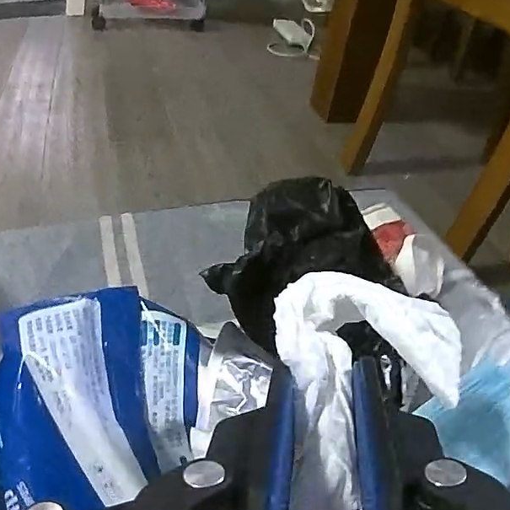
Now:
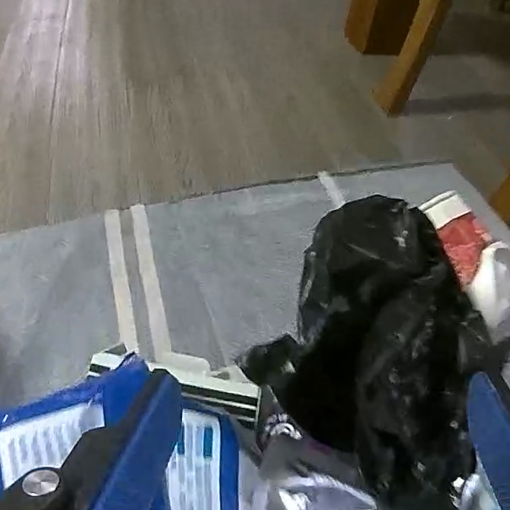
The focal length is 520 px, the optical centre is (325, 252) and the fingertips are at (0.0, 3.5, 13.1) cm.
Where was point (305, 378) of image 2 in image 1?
[250, 284]
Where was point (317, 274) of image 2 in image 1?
[258, 213]
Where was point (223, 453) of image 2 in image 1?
[188, 344]
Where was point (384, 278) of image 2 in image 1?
[310, 225]
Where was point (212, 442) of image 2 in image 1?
[179, 335]
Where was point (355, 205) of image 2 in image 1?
[290, 182]
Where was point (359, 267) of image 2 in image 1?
[289, 214]
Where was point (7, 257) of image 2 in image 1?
[17, 246]
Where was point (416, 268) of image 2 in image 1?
[337, 225]
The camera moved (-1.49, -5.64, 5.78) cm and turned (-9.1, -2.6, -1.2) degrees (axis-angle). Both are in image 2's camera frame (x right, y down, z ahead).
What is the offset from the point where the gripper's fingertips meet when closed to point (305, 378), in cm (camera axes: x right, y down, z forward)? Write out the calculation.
In image 1: (250, 284)
Lens distortion: small
Corrected for the turn = (250, 284) rotated by (9.1, 2.6, 1.2) degrees = (274, 200)
Parallax in y = 200 - 378 = -178 px
Pixels from centre = 200 - 252 = -52 px
Depth = (focal length * move down - pixels from centre * move ahead) / parallax = (520 * (-5.64) - (-52) * 5.78) / (-178) = (-2932.8 - (-300.56)) / (-178) = -2632.24 / (-178) = 14.8 cm
Right of the camera = (x - centre x) * depth / focal length = (305 - 325) * 14.8 / 520 = -0.6 cm
Down from the camera = (y - centre y) * depth / focal length = (378 - 252) * 14.8 / 520 = 3.6 cm
Offset = (right, down, depth) - fingertips = (-0.6, 3.6, 14.8) - (0.0, 3.5, 13.1) = (-0.6, 0.1, 1.7) cm
Between the fingers? no
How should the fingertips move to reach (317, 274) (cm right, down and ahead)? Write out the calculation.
In image 1: (258, 213)
Lens distortion: small
Corrected for the turn = (258, 213) rotated by (9.1, 2.6, 1.2) degrees = (282, 127)
Parallax in y = 127 - 274 = -147 px
Pixels from centre = 127 - 252 = -125 px
Depth = (focal length * move down - pixels from centre * move ahead) / parallax = (520 * (-5.64) - (-125) * 5.78) / (-147) = (-2932.8 - (-722.5)) / (-147) = -2210.3 / (-147) = 15.0 cm
Right of the camera = (x - centre x) * depth / focal length = (317 - 325) * 15.0 / 520 = -0.2 cm
Down from the camera = (y - centre y) * depth / focal length = (274 - 252) * 15.0 / 520 = 0.6 cm
Offset = (right, down, depth) - fingertips = (-0.2, 0.6, 15.0) - (0.0, 3.5, 13.1) = (-0.2, -2.9, 1.9) cm
Between the fingers? no
